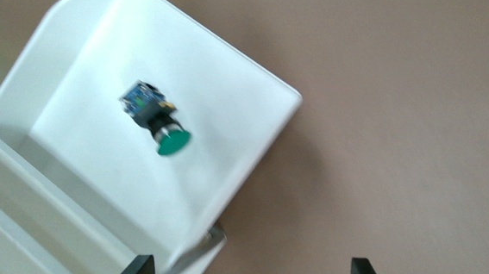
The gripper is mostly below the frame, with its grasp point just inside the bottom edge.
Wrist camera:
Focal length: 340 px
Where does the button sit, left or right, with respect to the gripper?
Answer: Left.
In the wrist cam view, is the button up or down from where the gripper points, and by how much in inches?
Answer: Up by 2.5 in.
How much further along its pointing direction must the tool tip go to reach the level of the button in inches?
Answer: About 7.4 in.
